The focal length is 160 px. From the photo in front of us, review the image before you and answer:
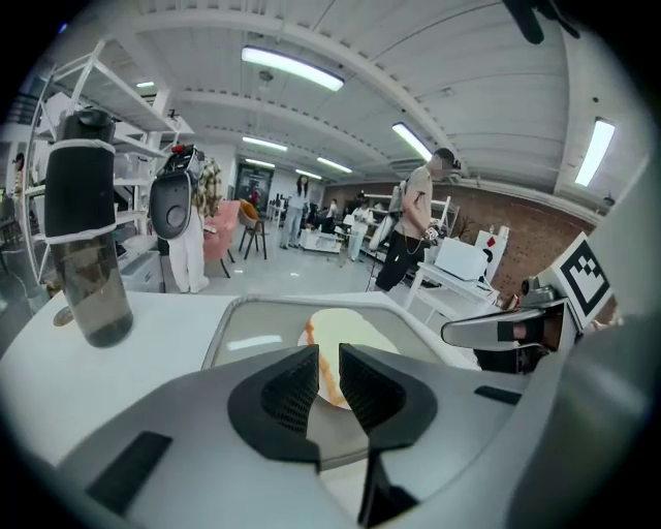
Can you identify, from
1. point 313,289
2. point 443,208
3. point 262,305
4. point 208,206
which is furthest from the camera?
point 443,208

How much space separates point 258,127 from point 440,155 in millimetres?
4626

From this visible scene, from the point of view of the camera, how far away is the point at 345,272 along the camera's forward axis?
9.748ft

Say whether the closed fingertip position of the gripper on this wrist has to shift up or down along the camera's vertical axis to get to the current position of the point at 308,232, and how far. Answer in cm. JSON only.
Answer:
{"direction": "up", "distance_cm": 80.1}

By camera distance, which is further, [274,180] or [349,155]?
[274,180]

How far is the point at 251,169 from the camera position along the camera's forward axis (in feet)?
15.981

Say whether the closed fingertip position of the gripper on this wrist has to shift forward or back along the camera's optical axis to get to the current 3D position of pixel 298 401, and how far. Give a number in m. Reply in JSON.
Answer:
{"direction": "back", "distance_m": 0.035}

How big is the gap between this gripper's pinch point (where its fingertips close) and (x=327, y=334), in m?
0.106

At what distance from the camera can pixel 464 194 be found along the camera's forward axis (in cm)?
272.5

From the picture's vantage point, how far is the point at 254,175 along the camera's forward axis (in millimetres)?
4972

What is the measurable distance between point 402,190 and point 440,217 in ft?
8.082

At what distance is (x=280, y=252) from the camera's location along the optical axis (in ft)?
9.926

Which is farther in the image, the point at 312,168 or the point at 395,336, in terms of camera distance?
the point at 312,168

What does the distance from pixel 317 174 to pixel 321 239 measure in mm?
3077

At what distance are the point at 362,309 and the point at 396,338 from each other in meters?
0.100

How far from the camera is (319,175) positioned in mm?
5125

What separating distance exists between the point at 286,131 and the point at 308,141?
2.216 ft

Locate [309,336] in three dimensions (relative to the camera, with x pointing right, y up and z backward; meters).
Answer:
(-0.028, -0.098, -0.205)

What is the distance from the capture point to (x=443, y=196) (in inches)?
123.41

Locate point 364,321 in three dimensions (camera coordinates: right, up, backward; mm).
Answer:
(57, -93, -247)

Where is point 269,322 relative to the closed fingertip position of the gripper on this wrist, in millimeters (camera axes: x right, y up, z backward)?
(-104, -37, -120)

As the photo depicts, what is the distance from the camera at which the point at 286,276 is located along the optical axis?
215.3 cm

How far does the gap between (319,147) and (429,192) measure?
4.204m

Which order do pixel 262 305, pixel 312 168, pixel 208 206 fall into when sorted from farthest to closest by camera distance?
pixel 312 168 → pixel 208 206 → pixel 262 305

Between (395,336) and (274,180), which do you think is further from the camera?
(274,180)

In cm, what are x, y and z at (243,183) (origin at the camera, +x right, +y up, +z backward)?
(-321.4, 307.1, -498.2)

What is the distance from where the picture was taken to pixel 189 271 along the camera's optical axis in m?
1.108
